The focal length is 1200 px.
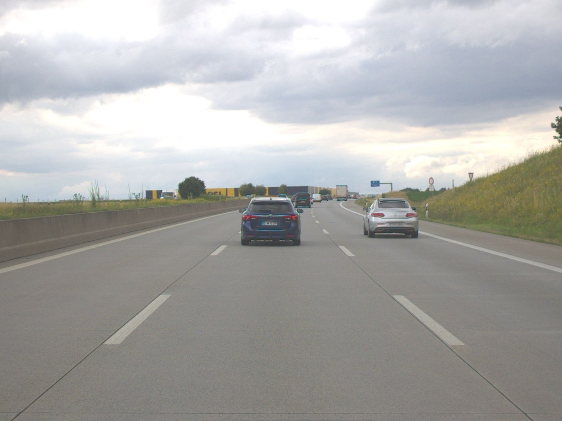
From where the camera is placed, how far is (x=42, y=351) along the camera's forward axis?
459 inches

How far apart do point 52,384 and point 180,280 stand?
11568 mm

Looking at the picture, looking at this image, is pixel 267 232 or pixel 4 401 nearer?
pixel 4 401

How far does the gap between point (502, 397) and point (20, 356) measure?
15.2 ft

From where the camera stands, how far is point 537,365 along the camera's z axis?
10.8 meters

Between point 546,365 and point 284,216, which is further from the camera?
point 284,216

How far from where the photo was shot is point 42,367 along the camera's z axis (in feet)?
34.8

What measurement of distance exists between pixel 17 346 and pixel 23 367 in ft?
4.82

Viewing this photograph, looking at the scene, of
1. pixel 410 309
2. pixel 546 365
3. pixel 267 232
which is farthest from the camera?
pixel 267 232

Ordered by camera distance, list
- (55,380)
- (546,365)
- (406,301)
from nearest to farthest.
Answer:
1. (55,380)
2. (546,365)
3. (406,301)

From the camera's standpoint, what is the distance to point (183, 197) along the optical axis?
246ft

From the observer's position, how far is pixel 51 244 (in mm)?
30722

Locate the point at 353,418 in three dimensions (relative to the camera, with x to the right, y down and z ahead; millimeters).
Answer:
(493, 1414, 8223)

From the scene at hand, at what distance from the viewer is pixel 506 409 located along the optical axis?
340 inches

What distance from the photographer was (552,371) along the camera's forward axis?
10.4m

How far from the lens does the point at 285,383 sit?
9760 mm

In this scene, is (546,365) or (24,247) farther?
(24,247)

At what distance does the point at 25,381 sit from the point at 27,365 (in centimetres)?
97

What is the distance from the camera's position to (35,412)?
8415mm

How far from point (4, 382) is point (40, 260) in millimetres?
17334

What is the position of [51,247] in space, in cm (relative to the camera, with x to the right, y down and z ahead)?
(-585, 95, 3070)

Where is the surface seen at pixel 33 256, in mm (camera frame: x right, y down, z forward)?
(-5855, 1072, 28485)

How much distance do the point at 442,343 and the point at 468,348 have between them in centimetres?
41
